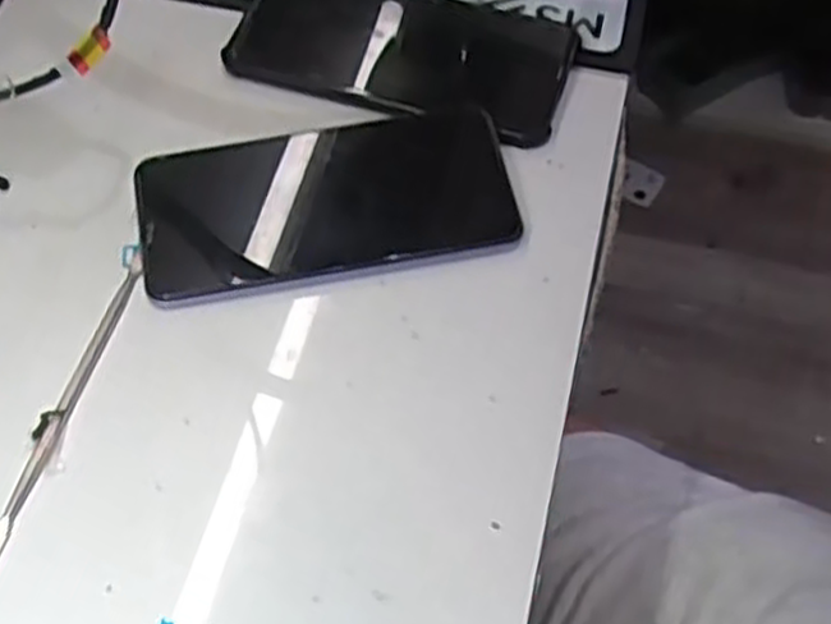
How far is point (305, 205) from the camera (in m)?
0.409
